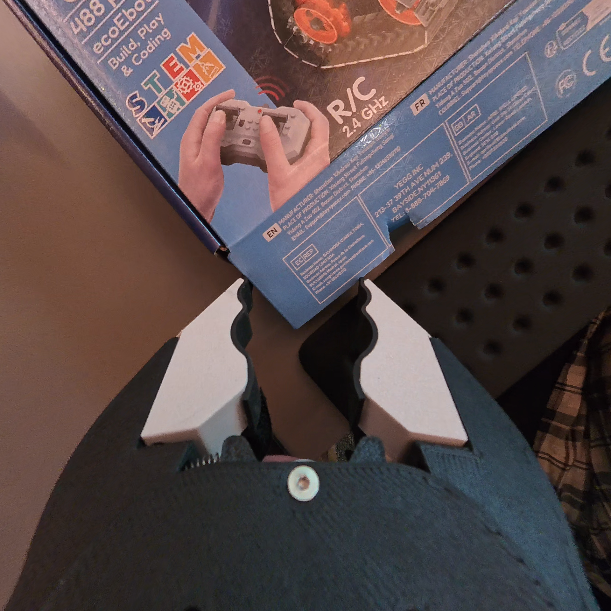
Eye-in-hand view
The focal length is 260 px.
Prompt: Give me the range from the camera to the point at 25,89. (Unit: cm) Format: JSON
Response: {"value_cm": 18.6}

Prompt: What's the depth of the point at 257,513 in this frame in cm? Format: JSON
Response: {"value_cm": 4.5}

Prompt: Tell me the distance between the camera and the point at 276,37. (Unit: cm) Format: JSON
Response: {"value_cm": 11.4}

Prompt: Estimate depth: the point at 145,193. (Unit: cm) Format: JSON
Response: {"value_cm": 18.1}

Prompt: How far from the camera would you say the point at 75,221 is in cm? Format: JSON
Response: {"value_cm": 18.4}

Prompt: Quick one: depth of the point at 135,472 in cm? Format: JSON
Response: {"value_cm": 5.4}

